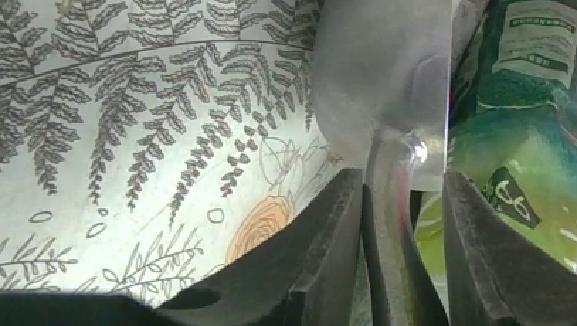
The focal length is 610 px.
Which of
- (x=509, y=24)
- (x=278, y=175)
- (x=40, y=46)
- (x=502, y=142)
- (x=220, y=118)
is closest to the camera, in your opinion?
(x=40, y=46)

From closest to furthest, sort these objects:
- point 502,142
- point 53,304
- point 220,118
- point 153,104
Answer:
1. point 53,304
2. point 153,104
3. point 220,118
4. point 502,142

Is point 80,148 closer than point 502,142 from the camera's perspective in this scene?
Yes

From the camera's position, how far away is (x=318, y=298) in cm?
8.2

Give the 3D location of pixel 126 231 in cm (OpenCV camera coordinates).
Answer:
(-3.9, 1.6, 16.4)

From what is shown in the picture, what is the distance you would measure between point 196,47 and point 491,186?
5.67 inches

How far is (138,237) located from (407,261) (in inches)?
3.09

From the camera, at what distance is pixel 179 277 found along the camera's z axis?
19.1 centimetres

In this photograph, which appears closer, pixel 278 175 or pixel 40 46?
pixel 40 46

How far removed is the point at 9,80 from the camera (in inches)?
4.78

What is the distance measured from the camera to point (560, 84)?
0.294 m

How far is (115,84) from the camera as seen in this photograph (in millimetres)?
142

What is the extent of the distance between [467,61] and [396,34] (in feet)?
0.599

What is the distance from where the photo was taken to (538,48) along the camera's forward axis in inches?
12.21

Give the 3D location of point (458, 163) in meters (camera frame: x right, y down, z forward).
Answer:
(0.076, 0.001, 0.266)

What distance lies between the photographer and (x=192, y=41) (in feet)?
0.514

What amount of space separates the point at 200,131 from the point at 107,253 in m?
0.038

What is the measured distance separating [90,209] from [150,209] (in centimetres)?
2.0

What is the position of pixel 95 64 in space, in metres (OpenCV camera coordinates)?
(-0.039, -0.021, 0.136)

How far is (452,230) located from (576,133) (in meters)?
0.215

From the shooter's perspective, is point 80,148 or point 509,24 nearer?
point 80,148

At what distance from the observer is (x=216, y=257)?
0.205 m

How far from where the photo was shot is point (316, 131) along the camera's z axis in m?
0.231
